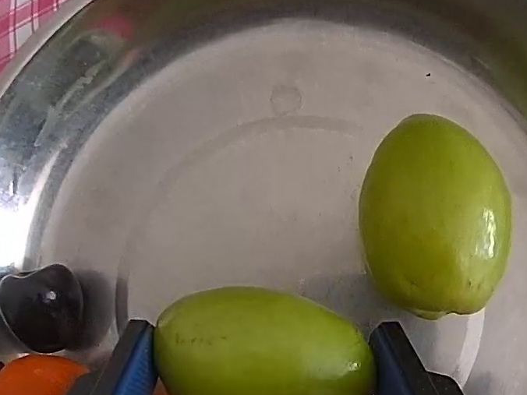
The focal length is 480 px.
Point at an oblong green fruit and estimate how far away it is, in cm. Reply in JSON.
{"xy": [238, 356], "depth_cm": 10.6}
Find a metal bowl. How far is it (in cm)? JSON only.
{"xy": [186, 131], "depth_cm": 15.9}
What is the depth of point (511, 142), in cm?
13.2
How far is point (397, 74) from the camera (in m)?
0.146
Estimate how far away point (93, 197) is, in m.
0.162
